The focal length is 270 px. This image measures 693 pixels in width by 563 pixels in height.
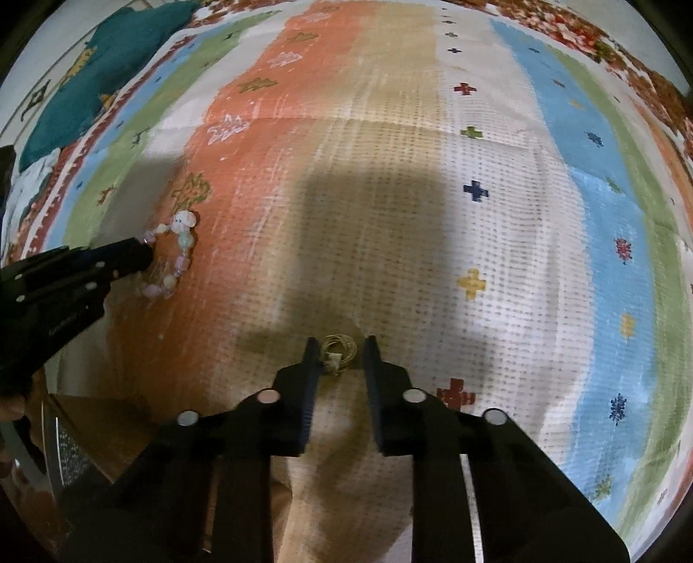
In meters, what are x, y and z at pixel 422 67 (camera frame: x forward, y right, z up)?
(0.184, 0.073, 0.206)

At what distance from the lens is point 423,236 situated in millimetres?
135

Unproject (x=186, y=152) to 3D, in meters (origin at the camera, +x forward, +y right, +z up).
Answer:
(0.177, -0.135, 0.112)

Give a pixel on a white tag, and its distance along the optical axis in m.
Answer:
[332,360], 0.122 m

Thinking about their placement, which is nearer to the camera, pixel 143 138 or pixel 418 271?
pixel 418 271

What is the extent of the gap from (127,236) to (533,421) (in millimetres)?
300

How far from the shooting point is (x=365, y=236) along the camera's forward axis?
138mm

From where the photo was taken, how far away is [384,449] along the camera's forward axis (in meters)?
0.066

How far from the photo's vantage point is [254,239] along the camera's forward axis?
14.4 centimetres

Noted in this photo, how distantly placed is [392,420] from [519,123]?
226 mm

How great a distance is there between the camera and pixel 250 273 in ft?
0.454

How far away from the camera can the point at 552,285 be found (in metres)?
0.116

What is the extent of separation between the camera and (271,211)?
0.149 meters

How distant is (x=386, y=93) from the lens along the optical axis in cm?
17.2

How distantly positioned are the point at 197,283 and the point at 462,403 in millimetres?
157

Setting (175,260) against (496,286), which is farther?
(175,260)

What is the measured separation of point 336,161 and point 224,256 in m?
0.090

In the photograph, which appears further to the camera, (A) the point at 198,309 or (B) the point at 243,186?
(B) the point at 243,186
